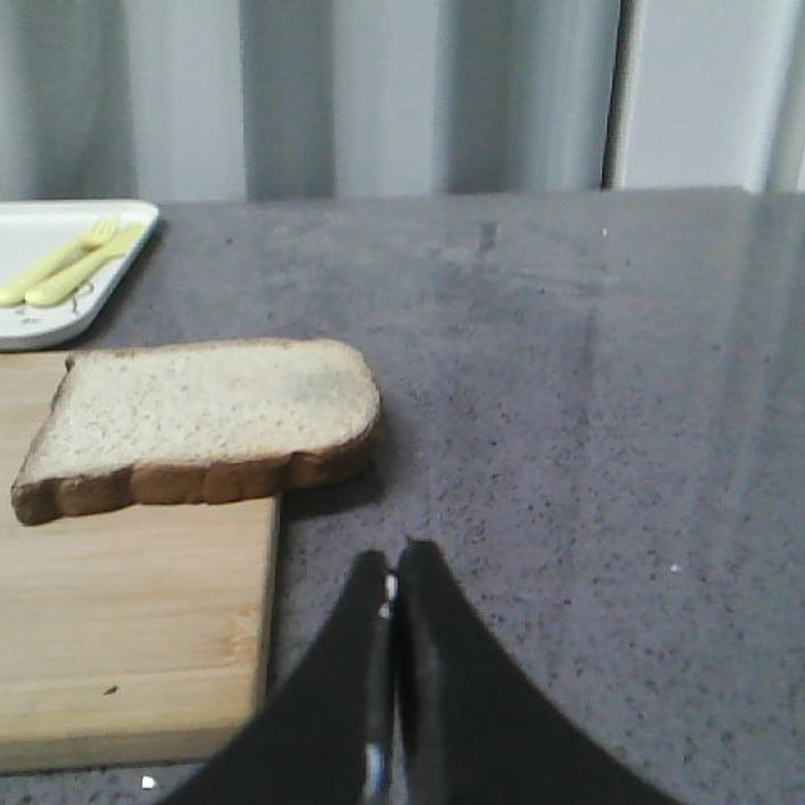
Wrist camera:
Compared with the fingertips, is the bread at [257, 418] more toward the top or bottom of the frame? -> The bread at [257, 418] is nearer the top of the frame than the fingertips.
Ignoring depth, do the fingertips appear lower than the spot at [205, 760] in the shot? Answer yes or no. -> No.
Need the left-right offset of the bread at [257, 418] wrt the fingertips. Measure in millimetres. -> Relative to the jaws, the side-to-side position of the bread at [257, 418] is 58 millimeters to the left.
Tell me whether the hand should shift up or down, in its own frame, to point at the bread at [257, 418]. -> In the gripper frame, pointing straight at the bread at [257, 418] requires the gripper to move down.
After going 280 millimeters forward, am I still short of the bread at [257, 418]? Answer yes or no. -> no
